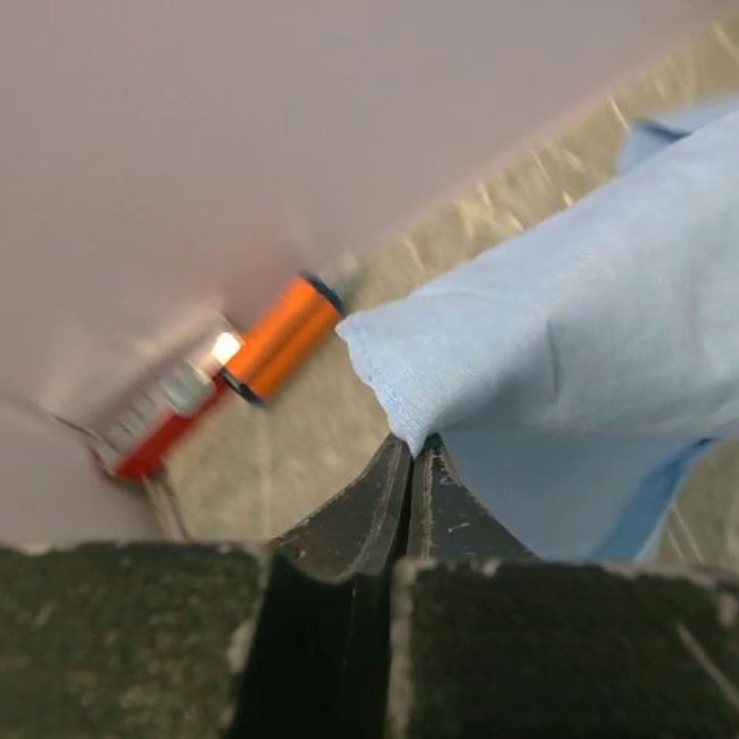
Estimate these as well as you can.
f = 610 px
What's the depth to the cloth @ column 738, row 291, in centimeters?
It's roughly 18.6 centimeters from the lens.
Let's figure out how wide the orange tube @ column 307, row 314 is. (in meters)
Something like 0.054 meters.
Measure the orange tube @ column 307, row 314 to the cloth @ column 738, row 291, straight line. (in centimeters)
Around 46.8 centimeters.
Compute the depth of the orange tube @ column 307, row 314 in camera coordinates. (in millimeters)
Roughly 595 millimeters.
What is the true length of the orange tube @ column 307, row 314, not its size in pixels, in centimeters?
I'd guess 13.3 centimeters.
